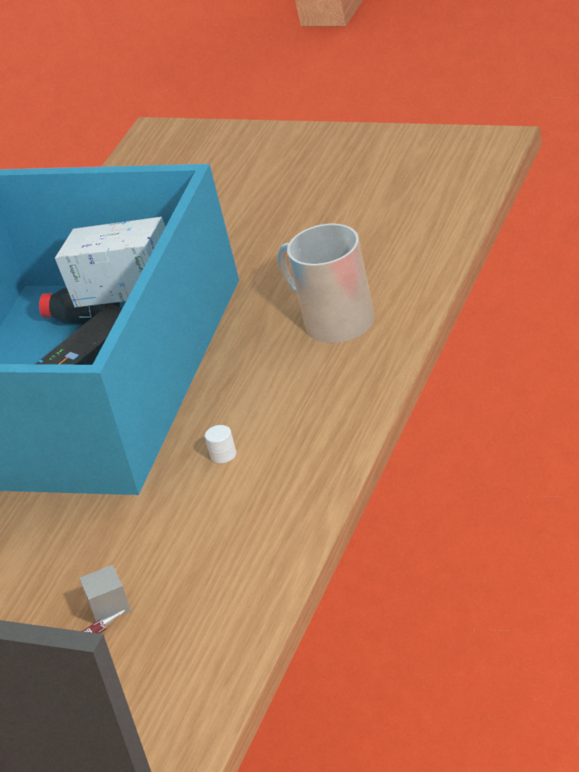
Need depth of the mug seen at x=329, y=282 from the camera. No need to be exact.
I'd say 8 feet.
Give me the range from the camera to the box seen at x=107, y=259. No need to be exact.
Roughly 8 feet from the viewpoint.
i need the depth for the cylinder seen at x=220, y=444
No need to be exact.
About 7 feet.
